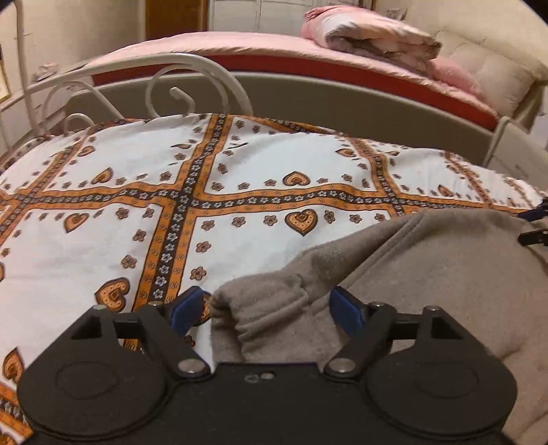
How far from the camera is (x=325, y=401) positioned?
0.048m

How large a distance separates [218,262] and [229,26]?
3.572m

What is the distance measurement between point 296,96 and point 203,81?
307mm

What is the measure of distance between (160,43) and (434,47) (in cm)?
122.1

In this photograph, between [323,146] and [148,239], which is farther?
[323,146]

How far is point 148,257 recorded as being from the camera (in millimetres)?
162

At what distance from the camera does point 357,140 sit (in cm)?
32.0

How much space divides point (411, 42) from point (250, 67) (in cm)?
70.7

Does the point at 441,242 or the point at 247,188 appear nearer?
the point at 441,242

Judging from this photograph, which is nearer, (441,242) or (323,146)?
(441,242)

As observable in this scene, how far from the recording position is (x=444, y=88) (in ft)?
2.559

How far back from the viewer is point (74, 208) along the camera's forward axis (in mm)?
182

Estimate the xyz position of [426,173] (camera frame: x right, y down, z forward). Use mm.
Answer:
(208, -78, 284)

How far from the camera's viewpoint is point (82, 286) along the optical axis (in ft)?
0.446

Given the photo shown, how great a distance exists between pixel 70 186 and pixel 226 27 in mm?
3482

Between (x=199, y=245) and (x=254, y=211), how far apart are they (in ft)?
0.174

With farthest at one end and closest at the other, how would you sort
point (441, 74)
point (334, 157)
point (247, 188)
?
point (441, 74) → point (334, 157) → point (247, 188)

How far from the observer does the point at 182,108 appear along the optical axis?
0.756m

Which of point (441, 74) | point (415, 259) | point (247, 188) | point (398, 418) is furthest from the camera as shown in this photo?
point (441, 74)

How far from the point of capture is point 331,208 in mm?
209

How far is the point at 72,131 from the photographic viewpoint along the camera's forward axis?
295 millimetres

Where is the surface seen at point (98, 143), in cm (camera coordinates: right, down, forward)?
(-22.0, -11.5, 26.3)

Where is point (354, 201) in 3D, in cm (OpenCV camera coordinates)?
(7.8, -2.8, 22.0)
